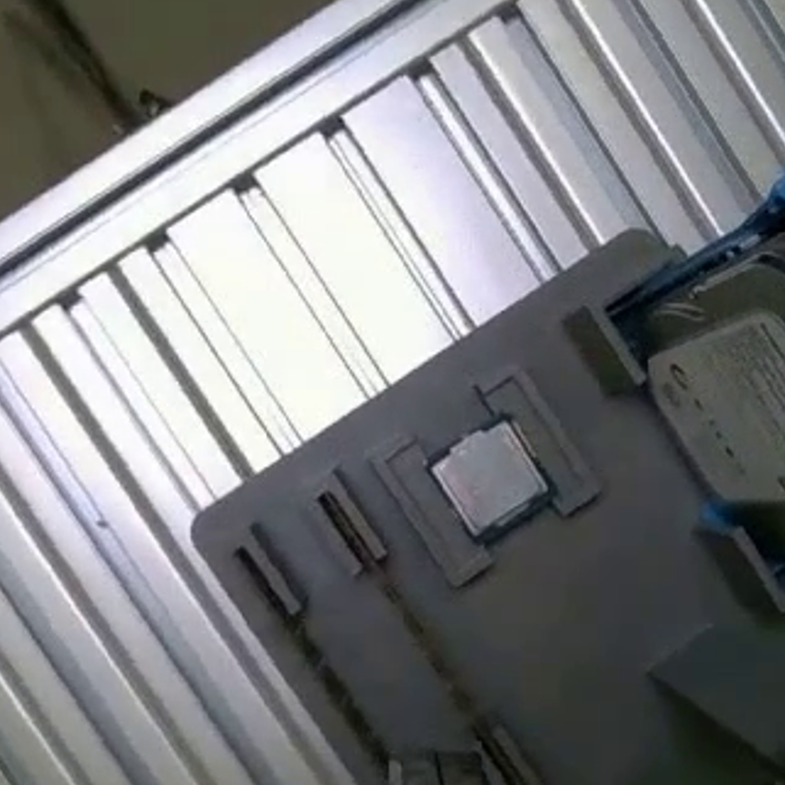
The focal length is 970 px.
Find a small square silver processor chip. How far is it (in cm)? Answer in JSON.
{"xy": [487, 475], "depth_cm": 34.8}
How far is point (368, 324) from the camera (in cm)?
36.4
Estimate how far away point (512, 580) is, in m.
0.36
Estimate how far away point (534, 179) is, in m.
0.36
